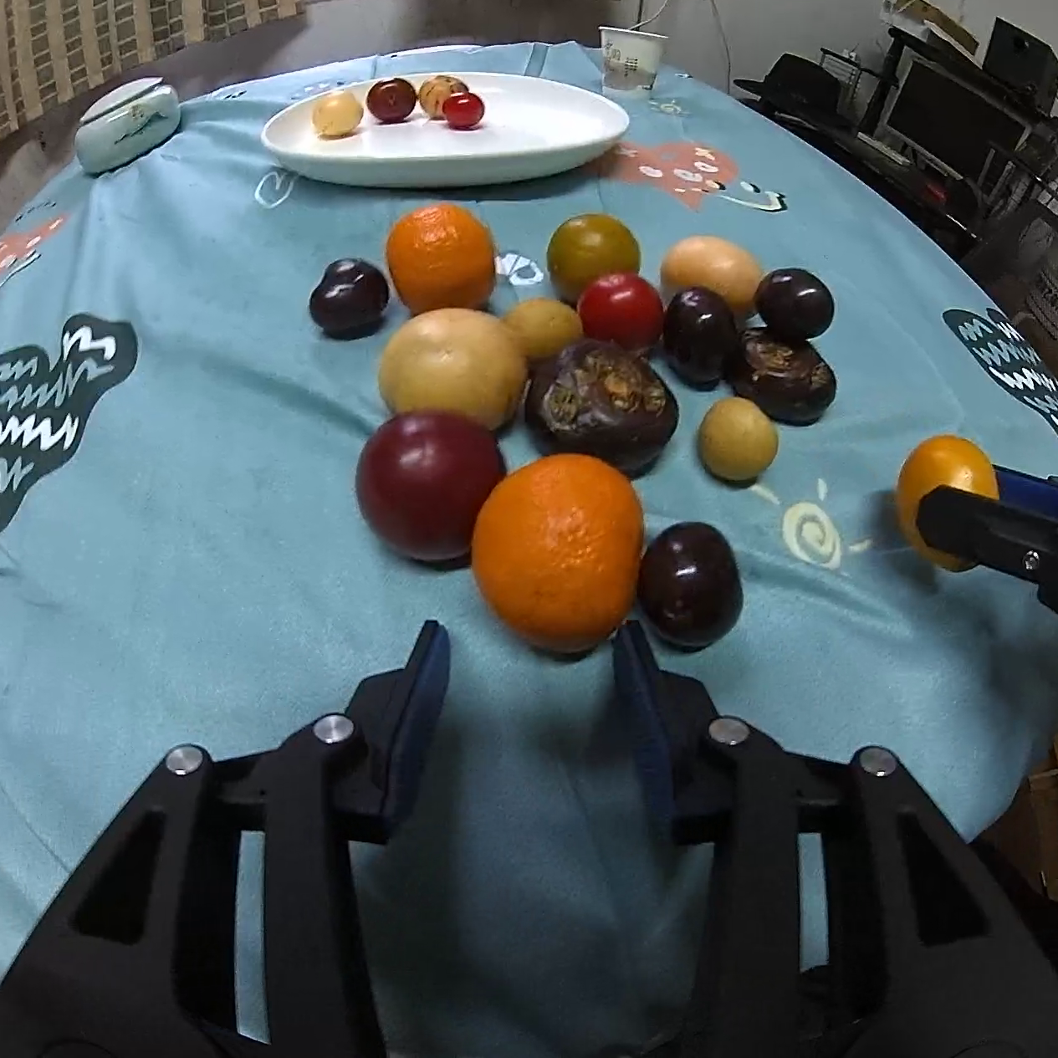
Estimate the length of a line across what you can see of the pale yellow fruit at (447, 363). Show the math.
Physical span ≈ 4.3 cm
Edges: (382, 353), (526, 376)
Span in the image = √((526 − 382)² + (376 − 353)²) = 146 px
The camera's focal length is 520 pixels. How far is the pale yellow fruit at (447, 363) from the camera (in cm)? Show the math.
Depth = focal length × physical span ÷ span in the image = 520 × 4.3 ÷ 146 = 15.3 cm
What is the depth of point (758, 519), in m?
0.151
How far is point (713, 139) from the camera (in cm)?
34.9
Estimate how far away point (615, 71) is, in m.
0.391
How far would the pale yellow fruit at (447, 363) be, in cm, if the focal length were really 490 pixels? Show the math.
Depth = focal length × physical span ÷ span in the image = 490 × 4.3 ÷ 146 = 14.4 cm
